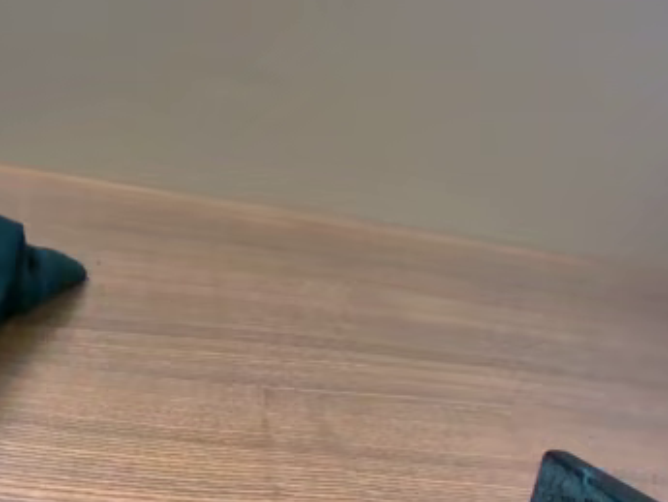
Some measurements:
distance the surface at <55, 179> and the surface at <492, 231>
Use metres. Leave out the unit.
0.456

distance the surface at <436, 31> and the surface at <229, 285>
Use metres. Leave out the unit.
0.300

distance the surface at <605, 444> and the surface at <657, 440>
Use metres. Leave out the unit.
0.050

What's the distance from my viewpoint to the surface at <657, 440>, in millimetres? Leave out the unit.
469

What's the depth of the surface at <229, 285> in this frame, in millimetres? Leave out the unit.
481

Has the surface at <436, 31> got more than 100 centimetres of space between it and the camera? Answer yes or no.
No.

